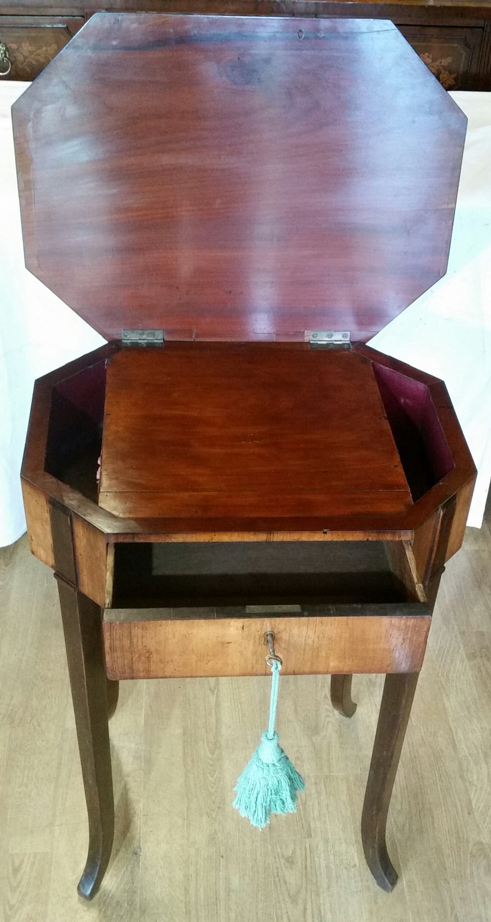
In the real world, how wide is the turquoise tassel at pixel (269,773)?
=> 0.06 m
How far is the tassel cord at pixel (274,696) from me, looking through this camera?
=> 1.20 m
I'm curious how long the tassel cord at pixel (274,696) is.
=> 0.08 m
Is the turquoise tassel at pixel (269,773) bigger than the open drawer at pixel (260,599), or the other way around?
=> the open drawer
